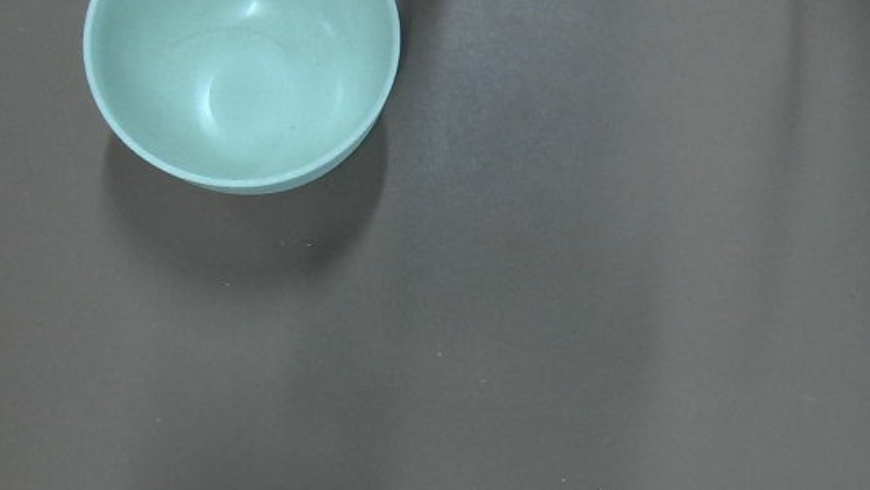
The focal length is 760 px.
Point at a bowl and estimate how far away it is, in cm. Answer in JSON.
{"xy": [240, 64], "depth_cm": 37.6}
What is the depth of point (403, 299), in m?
0.363
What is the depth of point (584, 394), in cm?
35.7
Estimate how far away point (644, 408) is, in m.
0.357
